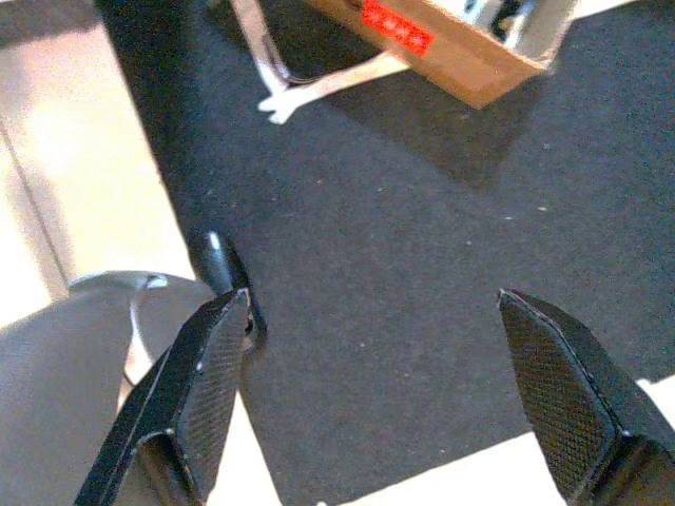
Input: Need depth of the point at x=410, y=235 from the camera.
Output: 636 mm
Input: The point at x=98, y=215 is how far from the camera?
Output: 602 mm
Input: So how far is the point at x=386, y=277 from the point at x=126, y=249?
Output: 382 mm
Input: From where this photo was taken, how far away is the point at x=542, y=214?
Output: 659 mm
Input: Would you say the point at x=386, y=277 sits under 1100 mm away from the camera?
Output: yes
